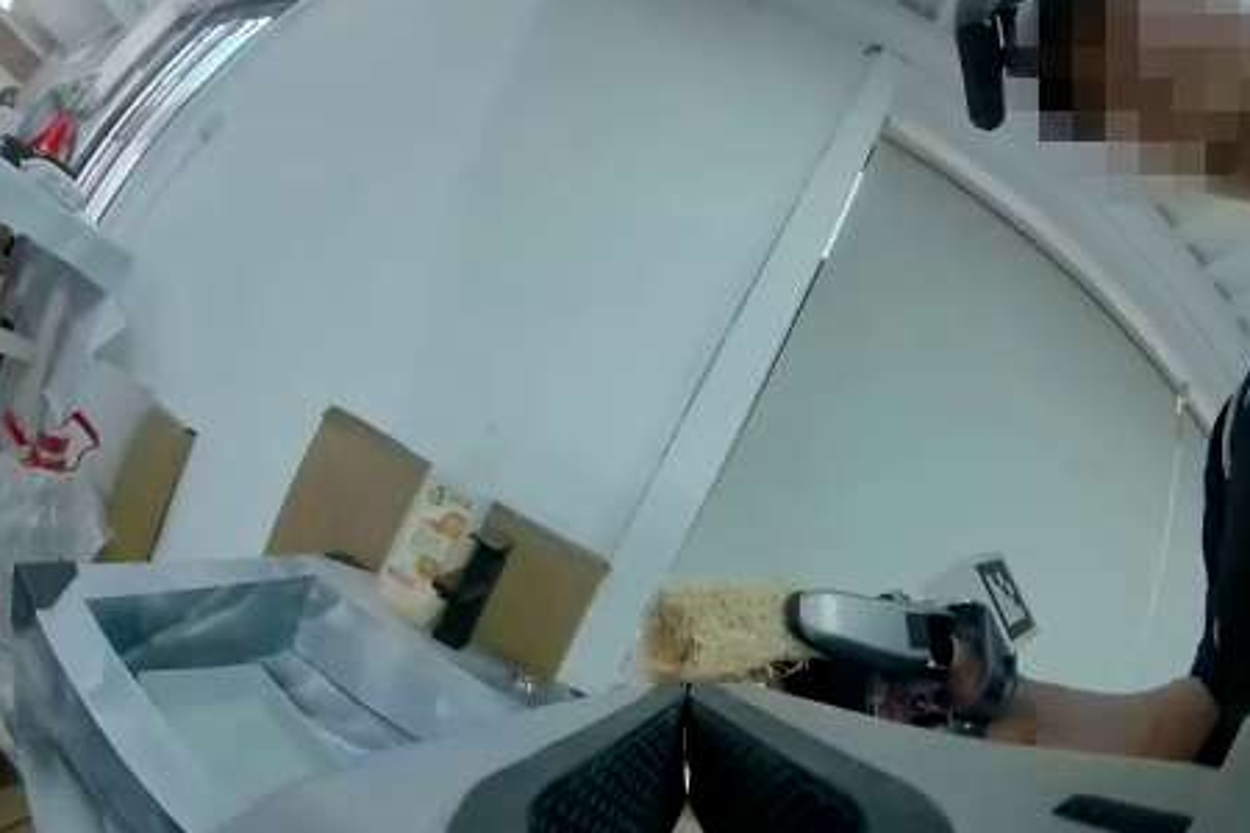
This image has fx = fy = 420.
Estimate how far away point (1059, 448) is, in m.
1.09
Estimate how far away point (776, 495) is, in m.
0.96
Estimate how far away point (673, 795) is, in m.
0.10
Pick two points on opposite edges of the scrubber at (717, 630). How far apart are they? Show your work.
Real span ≈ 6.6 cm
Endpoints: (643, 629), (787, 632)
Span in the image = √((787 − 643)² + (632 − 629)²) = 144 px
